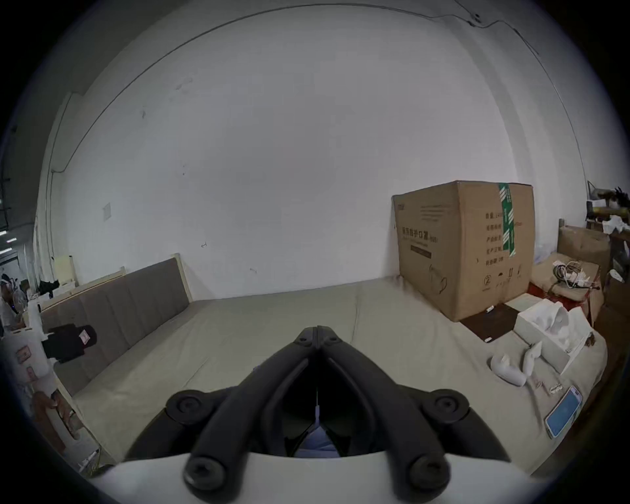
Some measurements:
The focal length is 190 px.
Operator: Say whether the spot at (347, 185) is located less than 53cm from the camera that shot this. (Y/N)
Robot: N
Operator: distance camera the spot at (249, 137)
Give it in cm.
Robot: approx. 98.7cm
Operator: Who's closer to the camera, the spot at (305, 304) or the spot at (400, 355)?
Robot: the spot at (400, 355)
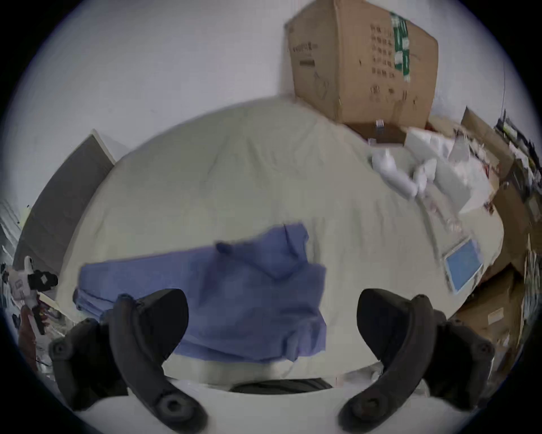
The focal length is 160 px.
Operator: Say whether the spot at (202, 314) is located less than 9cm from the camera that shot this. (Y/N)
Robot: N
Operator: distance camera the spot at (347, 124)
Give it in cm.
Robot: approx. 47.1cm
Operator: Who's closer to the camera, the spot at (281, 319) or the spot at (373, 230)?
Robot: the spot at (281, 319)
